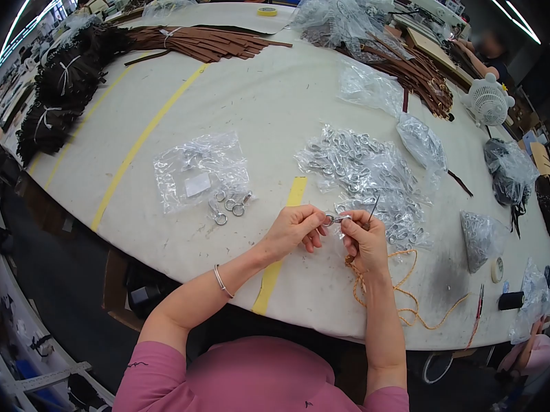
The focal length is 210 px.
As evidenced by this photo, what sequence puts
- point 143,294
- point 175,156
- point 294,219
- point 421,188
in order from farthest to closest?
point 143,294
point 421,188
point 175,156
point 294,219

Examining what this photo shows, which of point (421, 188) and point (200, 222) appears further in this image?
point (421, 188)

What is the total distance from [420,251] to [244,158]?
418 mm

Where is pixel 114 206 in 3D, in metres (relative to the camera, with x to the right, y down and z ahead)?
(-0.329, 0.001, 0.343)

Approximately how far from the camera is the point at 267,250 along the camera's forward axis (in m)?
0.29

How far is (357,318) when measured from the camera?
324mm

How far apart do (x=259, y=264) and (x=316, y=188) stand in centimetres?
18.6

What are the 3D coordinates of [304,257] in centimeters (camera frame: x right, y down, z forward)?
(5.1, 8.8, 35.4)

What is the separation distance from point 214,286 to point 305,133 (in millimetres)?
348

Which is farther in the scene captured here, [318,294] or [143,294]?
[143,294]

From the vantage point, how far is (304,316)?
0.32 meters

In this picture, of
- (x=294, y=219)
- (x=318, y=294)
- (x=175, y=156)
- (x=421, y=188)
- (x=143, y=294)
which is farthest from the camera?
(x=143, y=294)

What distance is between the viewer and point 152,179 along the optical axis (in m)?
0.37

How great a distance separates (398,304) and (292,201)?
29.6 centimetres

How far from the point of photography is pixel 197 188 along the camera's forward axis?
14.62 inches

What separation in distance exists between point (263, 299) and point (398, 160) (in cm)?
41.4

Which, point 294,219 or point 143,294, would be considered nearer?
point 294,219

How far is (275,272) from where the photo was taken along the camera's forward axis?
13.50 inches

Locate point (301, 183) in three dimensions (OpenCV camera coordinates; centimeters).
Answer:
(5.0, -4.2, 39.6)

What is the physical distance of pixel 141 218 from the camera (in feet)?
1.13

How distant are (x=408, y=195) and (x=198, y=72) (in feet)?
2.07

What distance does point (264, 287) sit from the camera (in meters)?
0.33

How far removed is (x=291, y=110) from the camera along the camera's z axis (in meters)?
0.45
